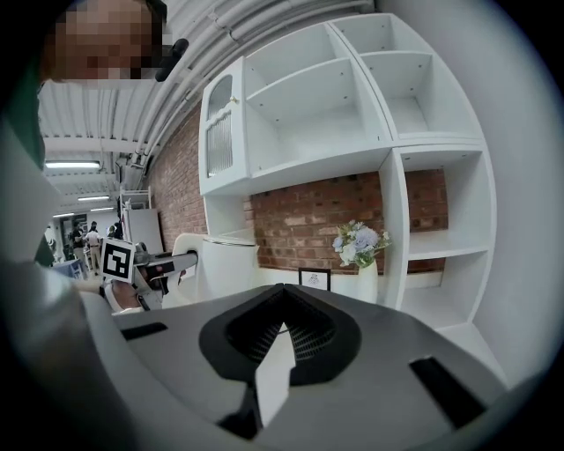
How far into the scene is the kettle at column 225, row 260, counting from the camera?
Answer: Depth: 26.3 centimeters.
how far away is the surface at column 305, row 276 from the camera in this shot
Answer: It's 60.4 centimeters away.
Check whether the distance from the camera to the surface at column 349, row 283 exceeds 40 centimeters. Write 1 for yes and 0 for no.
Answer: 1
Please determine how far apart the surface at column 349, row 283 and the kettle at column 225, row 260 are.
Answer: approx 51.6 centimeters
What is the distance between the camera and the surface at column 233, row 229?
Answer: About 69.9 centimeters from the camera.
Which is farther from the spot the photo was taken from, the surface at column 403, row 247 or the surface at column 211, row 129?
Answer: The surface at column 211, row 129, it's more distant.
